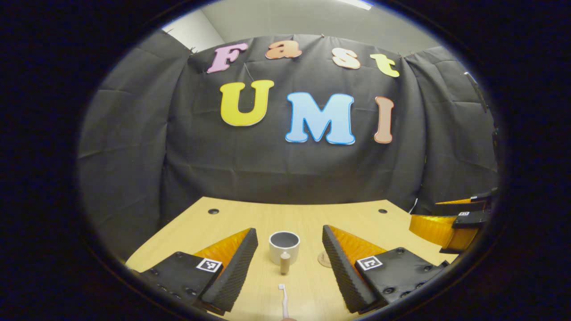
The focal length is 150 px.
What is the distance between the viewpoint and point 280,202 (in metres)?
0.728

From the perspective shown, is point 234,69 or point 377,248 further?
point 234,69

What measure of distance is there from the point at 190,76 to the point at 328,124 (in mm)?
943

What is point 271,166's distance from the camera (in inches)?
27.65

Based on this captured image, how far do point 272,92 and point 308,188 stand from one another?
23.14 inches

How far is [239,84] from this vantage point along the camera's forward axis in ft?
2.056

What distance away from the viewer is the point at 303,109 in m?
0.649

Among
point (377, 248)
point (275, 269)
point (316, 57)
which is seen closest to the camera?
point (377, 248)

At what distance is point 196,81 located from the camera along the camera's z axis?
2.008ft

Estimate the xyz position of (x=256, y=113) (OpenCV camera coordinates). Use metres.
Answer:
(-0.147, -0.273, 0.653)

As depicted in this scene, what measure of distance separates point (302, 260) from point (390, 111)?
0.915 m

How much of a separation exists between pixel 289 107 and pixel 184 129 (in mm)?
622

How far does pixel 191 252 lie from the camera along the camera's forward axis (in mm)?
272

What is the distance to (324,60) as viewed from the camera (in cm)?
58.4

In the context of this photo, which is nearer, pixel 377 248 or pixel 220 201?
pixel 377 248

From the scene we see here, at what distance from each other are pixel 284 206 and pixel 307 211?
0.120 metres

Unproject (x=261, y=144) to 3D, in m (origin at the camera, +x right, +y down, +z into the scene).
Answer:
(-0.124, -0.104, 0.688)

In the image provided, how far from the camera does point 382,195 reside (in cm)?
72.4

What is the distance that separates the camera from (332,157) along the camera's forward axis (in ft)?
2.288

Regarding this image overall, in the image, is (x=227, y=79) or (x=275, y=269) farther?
(x=227, y=79)

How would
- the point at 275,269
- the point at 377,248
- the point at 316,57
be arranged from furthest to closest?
the point at 316,57, the point at 275,269, the point at 377,248

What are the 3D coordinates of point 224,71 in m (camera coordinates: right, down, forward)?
(-0.362, -0.606, 0.608)

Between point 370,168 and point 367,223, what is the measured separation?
1.180ft
